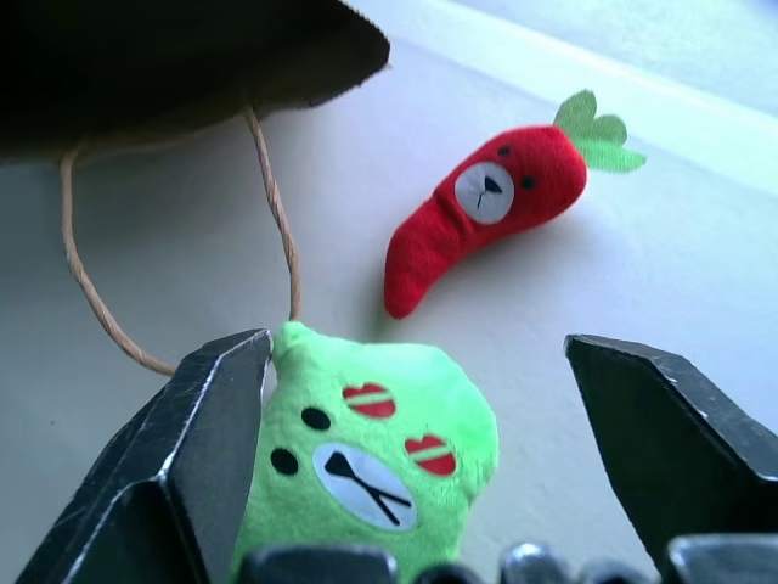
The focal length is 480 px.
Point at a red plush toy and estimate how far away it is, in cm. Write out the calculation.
Location: (525, 175)
Endpoints: (467, 158), (515, 233)
Span in the image = √((515 − 467)² + (233 − 158)²) = 89 px
Physical span ≈ 3.3 cm
Depth = focal length × physical span / span in the image = 480 × 3.3 / 89 = 17.8 cm
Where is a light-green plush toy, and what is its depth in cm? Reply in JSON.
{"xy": [377, 447], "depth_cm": 12.3}
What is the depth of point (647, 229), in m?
0.18
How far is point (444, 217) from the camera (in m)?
0.17
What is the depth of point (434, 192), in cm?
18.0
